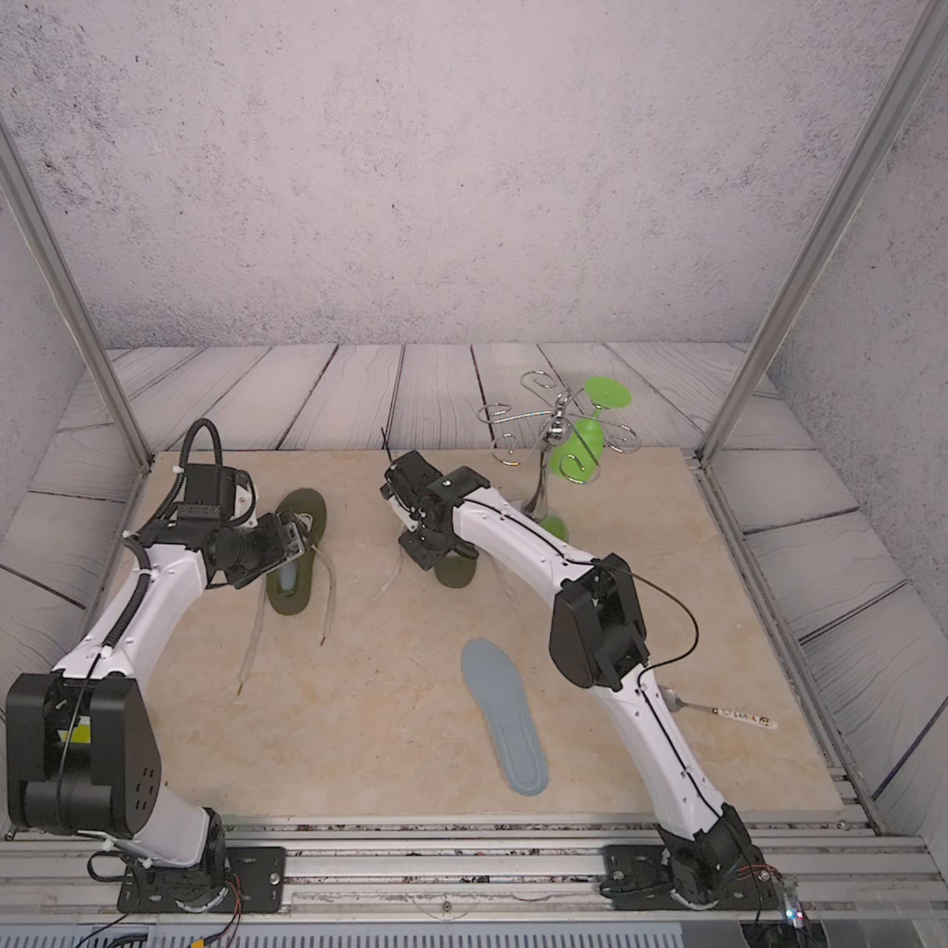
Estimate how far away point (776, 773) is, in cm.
83.3
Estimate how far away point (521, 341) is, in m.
1.079
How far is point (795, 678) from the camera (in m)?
0.943
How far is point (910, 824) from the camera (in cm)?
79.2
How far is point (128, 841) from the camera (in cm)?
47.0
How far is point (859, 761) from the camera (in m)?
0.881
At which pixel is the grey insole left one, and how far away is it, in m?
(498, 686), 0.922 m
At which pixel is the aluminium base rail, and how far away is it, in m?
(405, 870), 0.760 m
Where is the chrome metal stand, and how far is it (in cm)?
(548, 418), 88.3 cm
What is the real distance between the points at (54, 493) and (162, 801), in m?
0.601
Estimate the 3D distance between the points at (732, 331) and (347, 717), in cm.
93.2
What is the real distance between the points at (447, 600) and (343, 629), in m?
0.183
